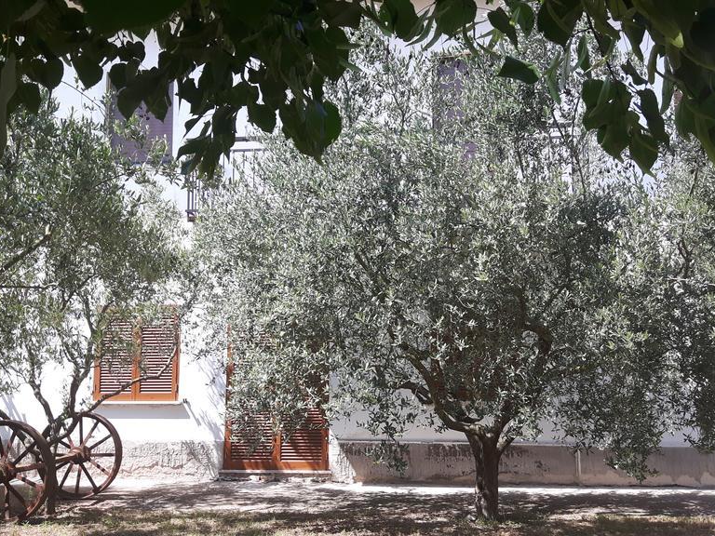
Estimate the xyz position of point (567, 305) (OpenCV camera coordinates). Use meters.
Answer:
(1.74, 0.31, 6.59)

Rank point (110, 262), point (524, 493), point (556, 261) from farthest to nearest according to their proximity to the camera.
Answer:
point (524, 493) → point (110, 262) → point (556, 261)

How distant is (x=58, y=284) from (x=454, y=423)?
4.06 m

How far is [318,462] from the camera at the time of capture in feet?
38.5

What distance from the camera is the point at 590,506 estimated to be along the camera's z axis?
925 centimetres

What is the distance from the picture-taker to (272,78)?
98.3 inches

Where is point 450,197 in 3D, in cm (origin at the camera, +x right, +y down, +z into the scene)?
(77, -58, 659)

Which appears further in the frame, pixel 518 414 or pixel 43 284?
pixel 43 284

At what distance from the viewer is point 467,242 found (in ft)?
21.1

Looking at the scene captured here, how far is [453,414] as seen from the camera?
7488mm

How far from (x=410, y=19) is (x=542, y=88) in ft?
16.0

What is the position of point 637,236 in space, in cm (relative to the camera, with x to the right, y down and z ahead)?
(240, -27, 680)

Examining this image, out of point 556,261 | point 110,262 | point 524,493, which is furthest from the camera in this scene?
point 524,493

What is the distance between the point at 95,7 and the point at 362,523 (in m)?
8.21

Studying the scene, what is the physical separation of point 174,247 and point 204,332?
5.01 feet

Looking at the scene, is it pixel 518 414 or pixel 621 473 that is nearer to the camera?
pixel 518 414

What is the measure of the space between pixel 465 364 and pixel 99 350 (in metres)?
4.75

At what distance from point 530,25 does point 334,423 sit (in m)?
9.26

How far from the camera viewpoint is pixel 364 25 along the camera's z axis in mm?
7312

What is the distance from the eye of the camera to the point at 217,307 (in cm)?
1012

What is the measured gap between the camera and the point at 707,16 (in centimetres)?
117

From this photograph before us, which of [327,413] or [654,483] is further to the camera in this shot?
[654,483]

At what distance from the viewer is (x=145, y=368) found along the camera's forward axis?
1057 centimetres
